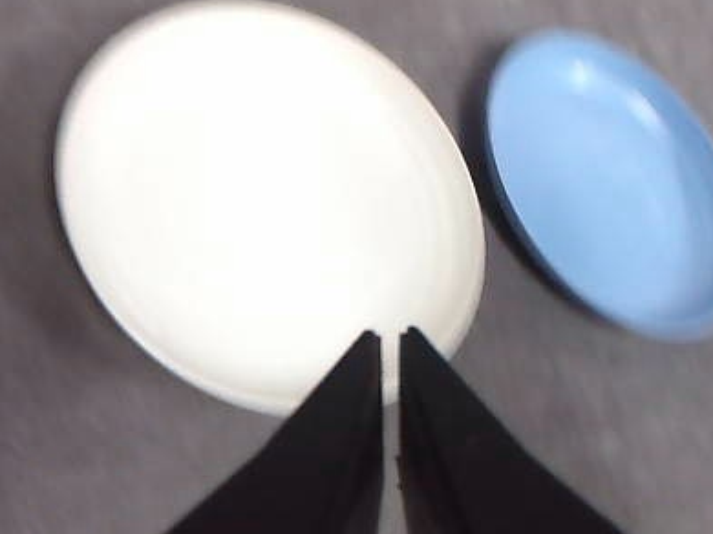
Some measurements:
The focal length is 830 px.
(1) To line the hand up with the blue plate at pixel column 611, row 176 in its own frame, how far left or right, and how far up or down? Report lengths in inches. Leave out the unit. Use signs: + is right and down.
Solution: 5.4, 5.0
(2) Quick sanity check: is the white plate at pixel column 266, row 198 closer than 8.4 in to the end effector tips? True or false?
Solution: False.
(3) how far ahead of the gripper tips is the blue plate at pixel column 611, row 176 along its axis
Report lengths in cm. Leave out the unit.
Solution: 38.3
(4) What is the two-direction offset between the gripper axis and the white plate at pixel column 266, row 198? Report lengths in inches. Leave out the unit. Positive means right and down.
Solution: -2.4, 3.3
